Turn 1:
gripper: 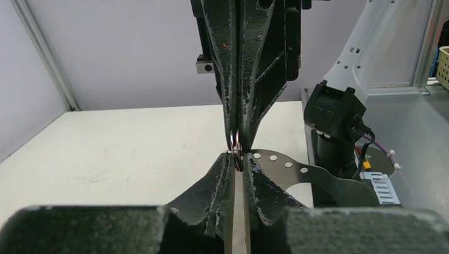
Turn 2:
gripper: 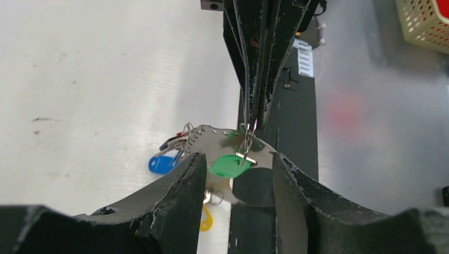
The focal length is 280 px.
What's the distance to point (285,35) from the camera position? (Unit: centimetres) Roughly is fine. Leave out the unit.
14
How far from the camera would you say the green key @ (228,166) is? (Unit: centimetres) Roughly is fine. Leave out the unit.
20
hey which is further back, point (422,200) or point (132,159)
point (422,200)
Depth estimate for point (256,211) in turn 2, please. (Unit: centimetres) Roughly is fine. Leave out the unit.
35
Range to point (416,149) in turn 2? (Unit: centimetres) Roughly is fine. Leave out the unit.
46
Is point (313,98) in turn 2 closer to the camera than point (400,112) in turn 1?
Yep.
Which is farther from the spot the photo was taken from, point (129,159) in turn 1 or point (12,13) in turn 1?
point (12,13) in turn 1
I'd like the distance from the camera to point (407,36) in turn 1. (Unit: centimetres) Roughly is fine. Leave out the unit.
61
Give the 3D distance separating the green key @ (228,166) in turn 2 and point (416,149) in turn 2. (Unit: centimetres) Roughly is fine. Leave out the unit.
43
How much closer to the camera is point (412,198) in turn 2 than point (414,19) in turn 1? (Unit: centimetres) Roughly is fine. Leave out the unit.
16
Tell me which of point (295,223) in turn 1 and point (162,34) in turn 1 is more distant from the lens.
point (162,34) in turn 1
